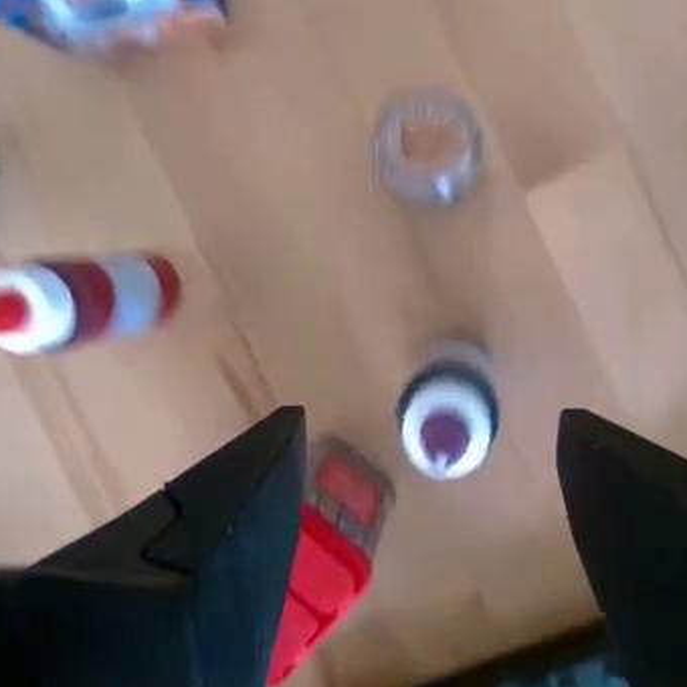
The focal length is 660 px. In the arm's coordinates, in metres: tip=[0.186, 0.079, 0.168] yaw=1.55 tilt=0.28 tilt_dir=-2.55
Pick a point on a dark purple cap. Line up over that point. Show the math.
Dark purple cap: at (445, 419)
Spot straight below the gripper: (470, 312)
Offset right in the picture ≈ -0.005 m
Offset up in the picture ≈ -0.021 m
Picture right, in the arm's axes = (cos(yaw), sin(yaw)) = (cos(1.55), sin(1.55)) = (0.021, 1.000)
Picture up, in the arm's axes = (-sin(yaw), cos(yaw)) = (-1.000, 0.021)
Move = offset right · picture right + offset up · picture up = -0.005 · (0.021, 1.000) + (-0.021) · (-1.000, 0.021) = (0.021, -0.005) m
Goal = tip + move = (0.186, 0.079) + (0.021, -0.005) = (0.207, 0.074) m
Distance to move = √(0.021² + (-0.005)²) = 0.022 m
Lined up to begin with (within 0.02 m)? 0.022 ≥ 0.02, so no
